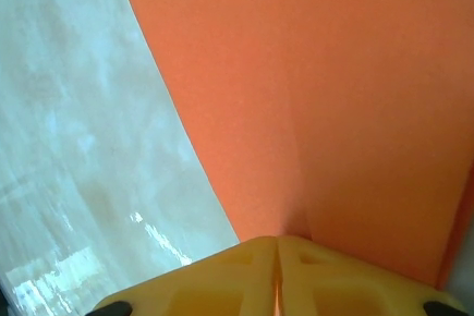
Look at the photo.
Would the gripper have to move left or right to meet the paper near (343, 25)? right
